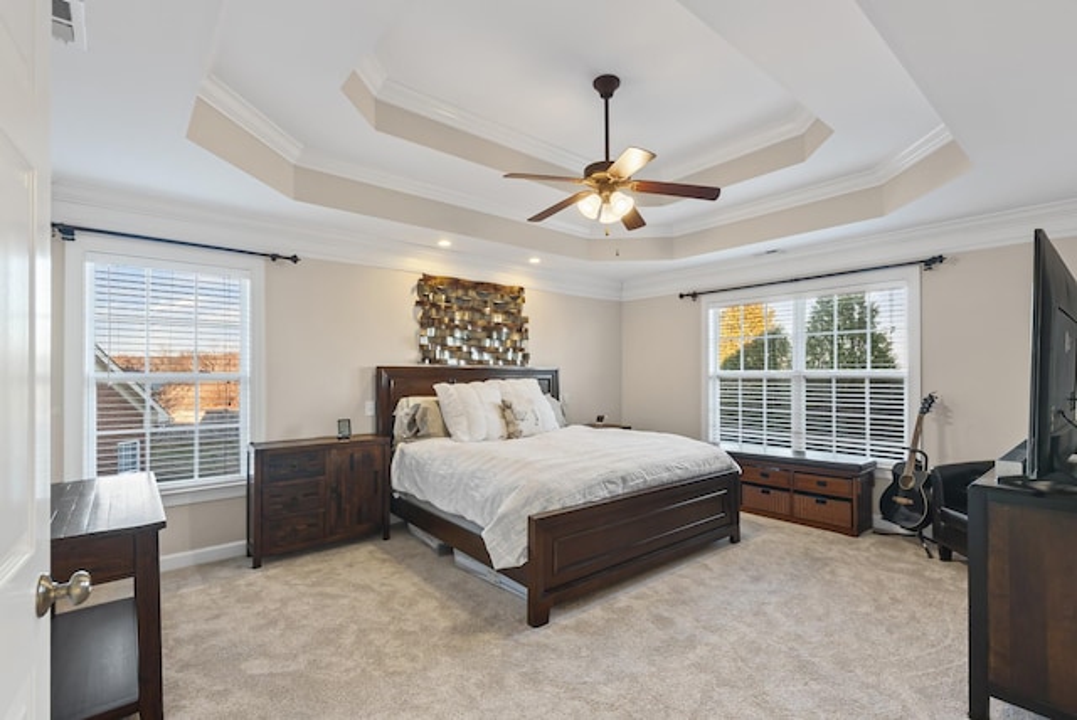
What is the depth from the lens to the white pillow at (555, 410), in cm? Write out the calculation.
Opposite edges: (549, 393), (564, 426)
True size across the line of sight ≈ 35.2 cm
Size in the image = √((564 - 549)² + (426 - 393)²) = 36 px
Focal length ≈ 530 px
Depth = focal length · true size / size in the image = 530 · 35.2 / 36 = 518.2 cm
